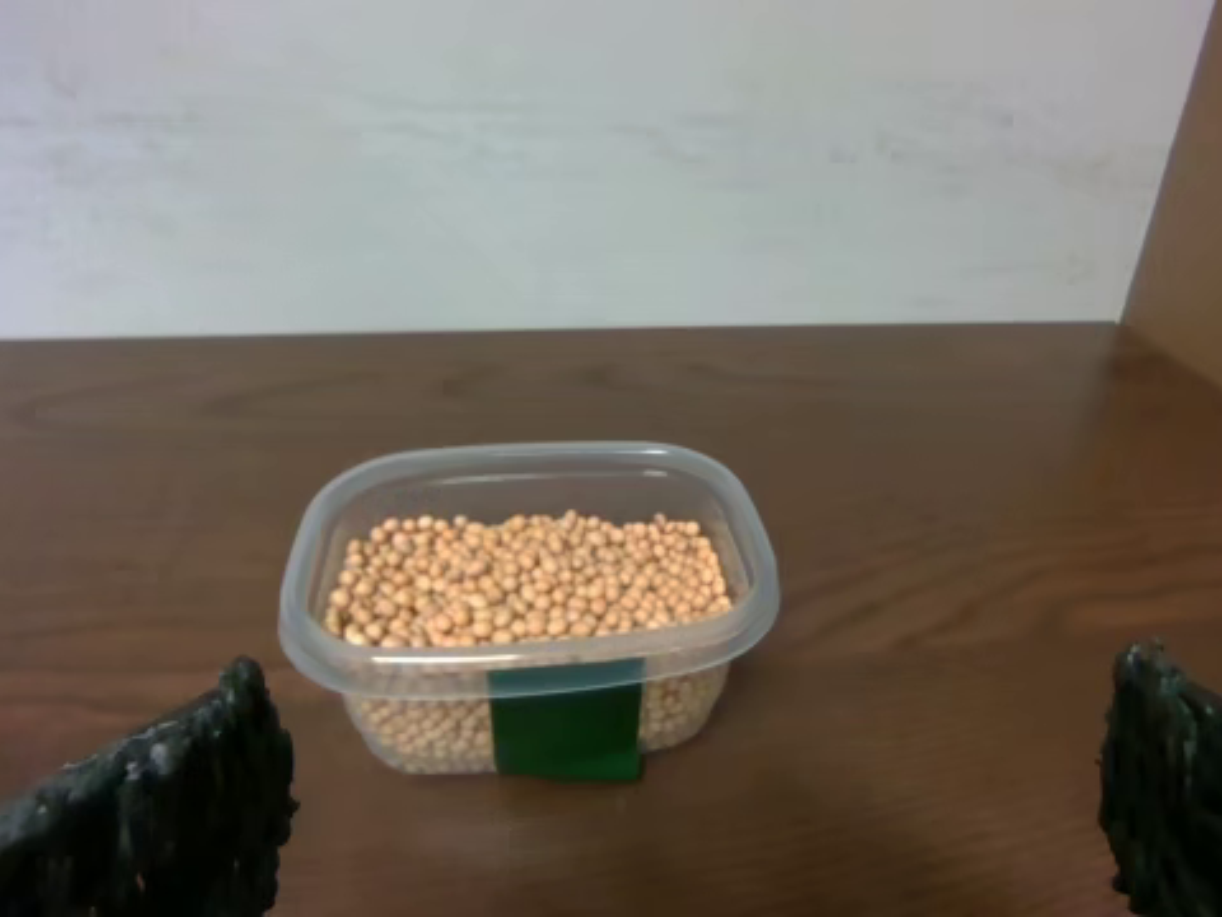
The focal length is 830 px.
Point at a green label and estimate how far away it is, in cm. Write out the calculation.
Location: (566, 734)
Edge pixels: (492, 720), (637, 720)
Size in pixels = 637 − 492 = 145 px
Real size ≈ 4.5 cm
Distance from the camera = focal length × real size / size in pixels = 830 × 4.5 / 145 = 25.8 cm
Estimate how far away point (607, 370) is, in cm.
55.9
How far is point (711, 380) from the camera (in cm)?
55.2
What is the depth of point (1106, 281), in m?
0.677
